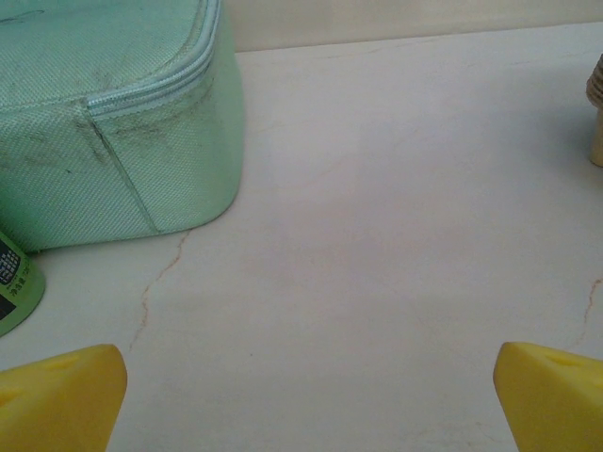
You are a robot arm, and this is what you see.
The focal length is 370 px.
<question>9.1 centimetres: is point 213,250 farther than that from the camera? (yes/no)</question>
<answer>Yes</answer>
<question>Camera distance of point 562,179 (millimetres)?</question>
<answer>224 millimetres</answer>
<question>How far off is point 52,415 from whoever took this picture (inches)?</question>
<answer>2.8 inches</answer>
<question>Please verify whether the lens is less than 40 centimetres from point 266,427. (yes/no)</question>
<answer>Yes</answer>
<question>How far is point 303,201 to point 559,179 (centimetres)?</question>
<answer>15.7 centimetres</answer>
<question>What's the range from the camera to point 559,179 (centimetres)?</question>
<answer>22.4 centimetres</answer>
